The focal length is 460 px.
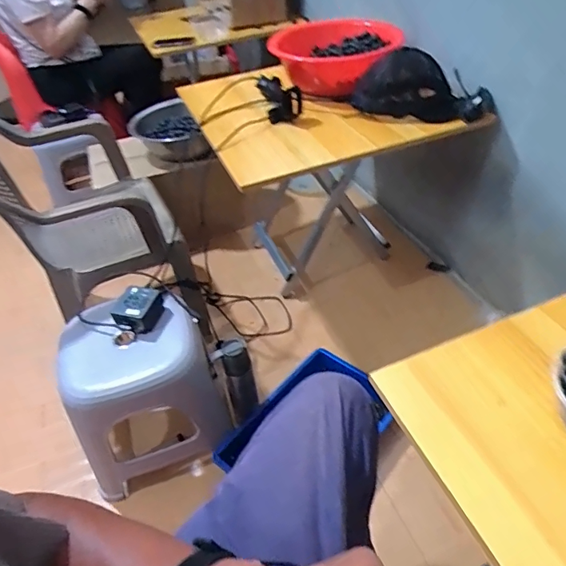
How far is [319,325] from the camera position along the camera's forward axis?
1221 mm

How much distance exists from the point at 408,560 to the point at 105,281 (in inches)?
31.40

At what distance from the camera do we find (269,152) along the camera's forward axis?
100.9cm

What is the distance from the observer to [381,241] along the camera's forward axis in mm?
1309

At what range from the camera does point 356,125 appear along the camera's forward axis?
1021mm

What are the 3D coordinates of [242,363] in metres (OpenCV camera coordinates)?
(-0.079, 0.158, 0.901)

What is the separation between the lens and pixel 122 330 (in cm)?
84.8

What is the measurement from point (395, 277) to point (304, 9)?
1077mm

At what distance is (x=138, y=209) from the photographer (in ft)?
2.900

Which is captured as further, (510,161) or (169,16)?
(169,16)

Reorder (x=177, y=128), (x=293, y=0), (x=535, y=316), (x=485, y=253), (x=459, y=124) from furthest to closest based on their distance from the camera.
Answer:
(x=293, y=0) → (x=177, y=128) → (x=485, y=253) → (x=459, y=124) → (x=535, y=316)

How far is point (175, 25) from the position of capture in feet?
5.938

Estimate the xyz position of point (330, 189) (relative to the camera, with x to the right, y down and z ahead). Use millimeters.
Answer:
(118, -234, 1143)

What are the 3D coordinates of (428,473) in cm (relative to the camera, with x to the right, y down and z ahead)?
(28.2, 37.0, 89.2)

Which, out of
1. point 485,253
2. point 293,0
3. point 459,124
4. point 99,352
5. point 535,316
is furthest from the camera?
point 293,0

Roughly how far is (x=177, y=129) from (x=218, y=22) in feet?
2.165

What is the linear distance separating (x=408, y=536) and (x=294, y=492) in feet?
1.395

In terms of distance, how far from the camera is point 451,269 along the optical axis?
1.296 m

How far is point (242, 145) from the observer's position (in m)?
0.980

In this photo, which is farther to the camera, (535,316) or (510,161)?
(510,161)

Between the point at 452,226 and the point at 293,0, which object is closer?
the point at 452,226

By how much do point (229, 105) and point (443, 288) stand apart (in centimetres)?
75.8

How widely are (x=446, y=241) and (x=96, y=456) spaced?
100.5 centimetres
